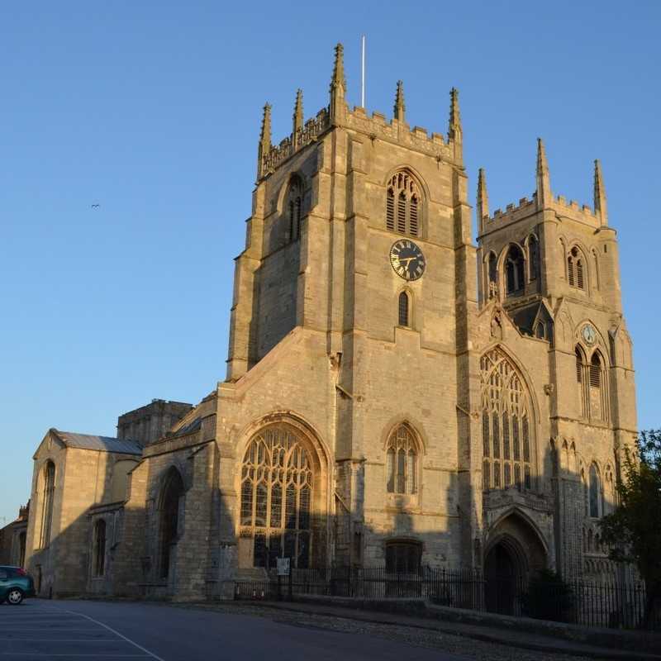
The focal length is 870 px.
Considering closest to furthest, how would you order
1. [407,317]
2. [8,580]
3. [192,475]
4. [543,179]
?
[8,580], [192,475], [407,317], [543,179]

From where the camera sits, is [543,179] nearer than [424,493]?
No

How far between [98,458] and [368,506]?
1614cm

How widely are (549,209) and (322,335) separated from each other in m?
19.0

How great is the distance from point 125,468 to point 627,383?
87.7ft

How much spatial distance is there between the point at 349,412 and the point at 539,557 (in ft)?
40.5

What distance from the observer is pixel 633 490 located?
1049 inches

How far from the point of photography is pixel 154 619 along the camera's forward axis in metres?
19.8

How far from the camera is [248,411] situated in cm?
3241

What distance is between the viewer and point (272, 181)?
4266 centimetres

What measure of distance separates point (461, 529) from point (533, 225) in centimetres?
1971

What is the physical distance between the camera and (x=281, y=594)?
29656 millimetres

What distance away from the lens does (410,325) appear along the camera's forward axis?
3778cm

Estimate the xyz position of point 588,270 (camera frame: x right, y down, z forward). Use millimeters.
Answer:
(14481, -3359, 48750)

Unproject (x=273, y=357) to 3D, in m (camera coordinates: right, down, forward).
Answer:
(-2.23, 1.04, 33.78)

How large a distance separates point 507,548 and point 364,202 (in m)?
16.8

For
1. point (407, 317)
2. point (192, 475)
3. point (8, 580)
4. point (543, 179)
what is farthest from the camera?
point (543, 179)

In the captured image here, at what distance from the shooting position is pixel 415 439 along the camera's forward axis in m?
36.4

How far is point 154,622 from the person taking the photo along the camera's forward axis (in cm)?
1873

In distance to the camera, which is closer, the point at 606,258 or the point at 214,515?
the point at 214,515

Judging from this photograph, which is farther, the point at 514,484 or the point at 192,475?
the point at 514,484

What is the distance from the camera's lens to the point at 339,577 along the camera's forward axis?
1283 inches

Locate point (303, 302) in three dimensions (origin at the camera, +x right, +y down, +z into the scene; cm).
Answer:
(-110, -114, 3572)
